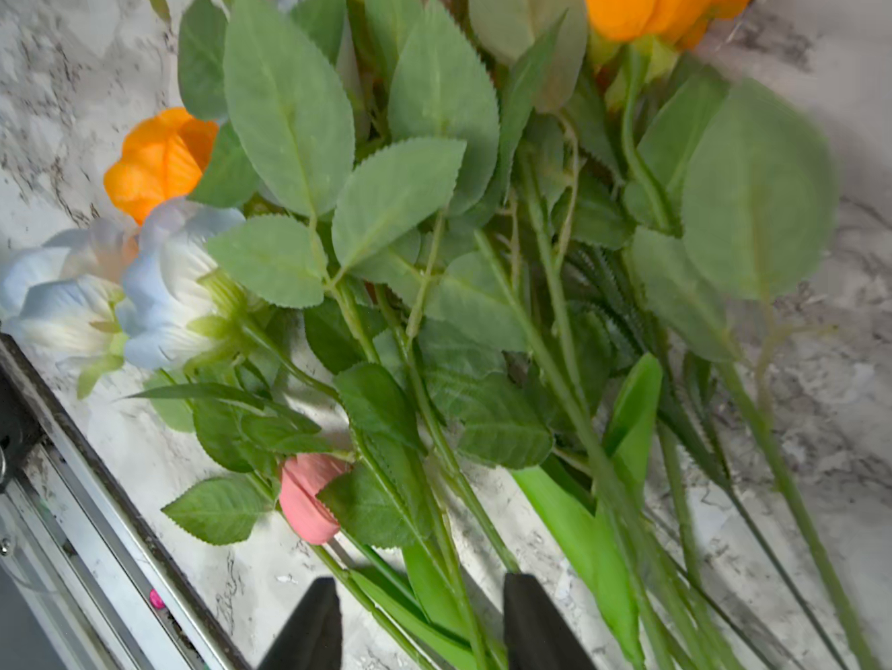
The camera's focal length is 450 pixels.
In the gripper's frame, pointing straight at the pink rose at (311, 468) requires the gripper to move down.
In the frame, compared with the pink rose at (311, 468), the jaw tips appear lower.
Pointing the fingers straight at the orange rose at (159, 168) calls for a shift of 120 millimeters to the left and 64 millimeters up.
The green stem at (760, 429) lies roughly 164 millimeters from the fingertips.
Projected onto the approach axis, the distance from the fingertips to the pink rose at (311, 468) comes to 99 millimeters.
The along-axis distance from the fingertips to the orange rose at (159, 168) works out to 162 millimeters.
